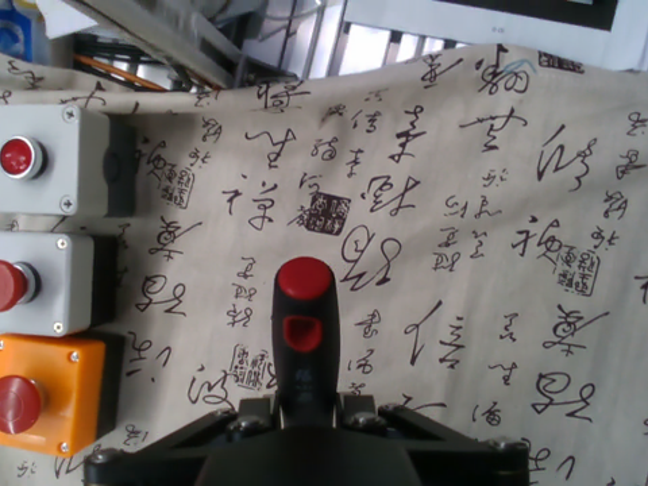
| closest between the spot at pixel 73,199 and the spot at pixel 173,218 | the spot at pixel 73,199 |
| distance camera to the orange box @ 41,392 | 42.9 cm |
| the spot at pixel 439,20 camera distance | 45.0 cm |
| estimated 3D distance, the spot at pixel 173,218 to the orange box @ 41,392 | 15.7 cm |
